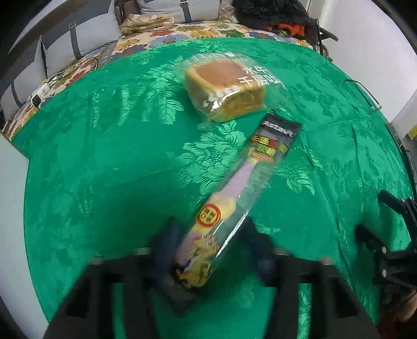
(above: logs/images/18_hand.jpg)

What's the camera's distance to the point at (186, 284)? 93 mm from the camera.
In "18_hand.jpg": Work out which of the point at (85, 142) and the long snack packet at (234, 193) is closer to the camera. The long snack packet at (234, 193) is nearer.
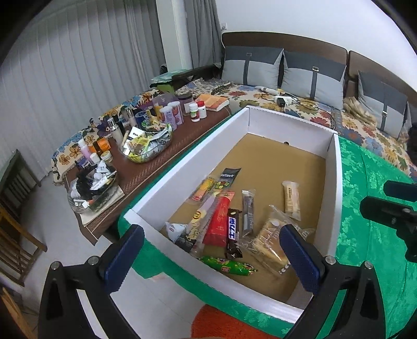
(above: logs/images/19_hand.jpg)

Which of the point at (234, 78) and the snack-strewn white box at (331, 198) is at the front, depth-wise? The snack-strewn white box at (331, 198) is the nearer one.
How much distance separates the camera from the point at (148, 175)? About 560 mm from the camera.
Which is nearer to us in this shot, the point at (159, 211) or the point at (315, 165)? Looks like the point at (159, 211).
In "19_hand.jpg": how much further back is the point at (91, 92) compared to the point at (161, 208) About 1141 mm.
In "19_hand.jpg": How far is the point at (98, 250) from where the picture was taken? About 996 mm.
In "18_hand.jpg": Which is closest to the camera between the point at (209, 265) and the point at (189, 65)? Looks like the point at (209, 265).
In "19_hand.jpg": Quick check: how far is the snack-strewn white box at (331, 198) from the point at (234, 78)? About 1382 mm.
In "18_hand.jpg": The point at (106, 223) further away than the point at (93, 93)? no
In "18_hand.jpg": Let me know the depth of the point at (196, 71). It's 139 mm away.
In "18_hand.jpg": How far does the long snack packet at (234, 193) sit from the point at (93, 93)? They're about 286 mm apart.
